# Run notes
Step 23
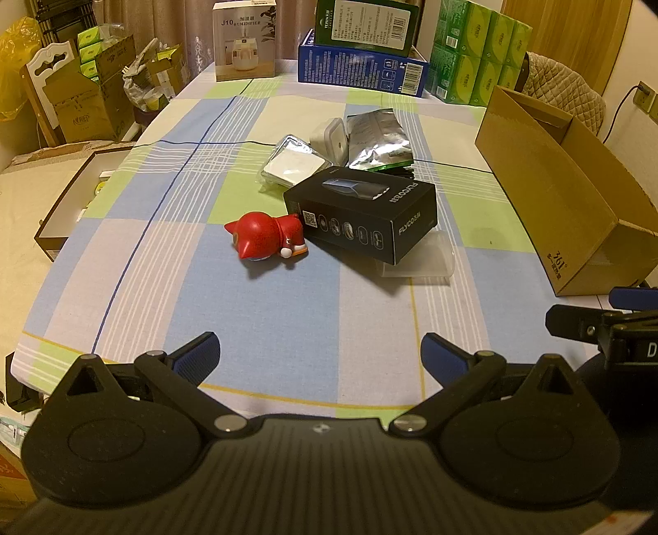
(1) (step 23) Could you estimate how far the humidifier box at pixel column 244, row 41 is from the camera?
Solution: Looks like 51.7 cm.
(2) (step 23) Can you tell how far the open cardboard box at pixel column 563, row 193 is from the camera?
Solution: Maybe 27.4 cm.
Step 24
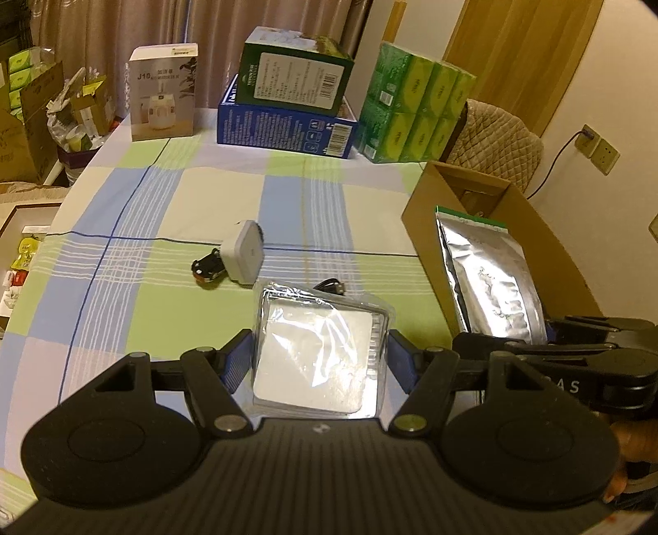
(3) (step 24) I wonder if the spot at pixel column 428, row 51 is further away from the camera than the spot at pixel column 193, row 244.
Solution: yes
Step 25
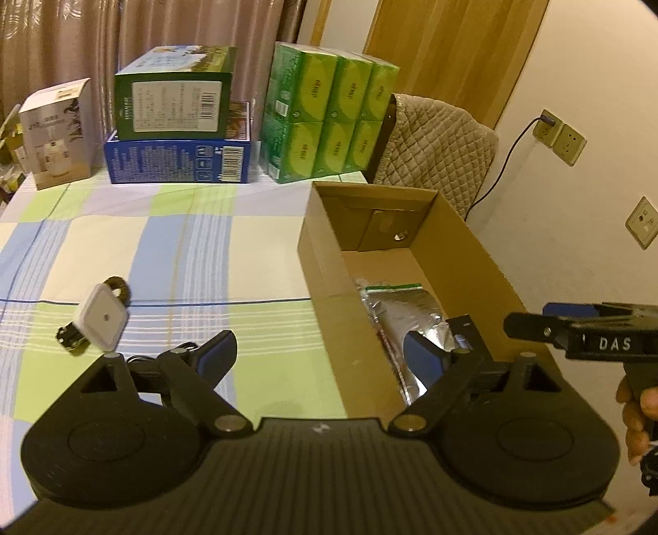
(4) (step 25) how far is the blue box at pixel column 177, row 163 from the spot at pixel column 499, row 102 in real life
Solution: About 89.6 cm apart.
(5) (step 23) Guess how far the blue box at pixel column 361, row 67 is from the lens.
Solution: Roughly 55.6 cm.
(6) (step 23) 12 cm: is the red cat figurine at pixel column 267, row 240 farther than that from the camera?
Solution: yes
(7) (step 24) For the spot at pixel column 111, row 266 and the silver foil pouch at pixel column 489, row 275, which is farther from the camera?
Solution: Farther: the spot at pixel column 111, row 266
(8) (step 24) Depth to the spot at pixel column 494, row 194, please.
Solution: About 51.9 cm.
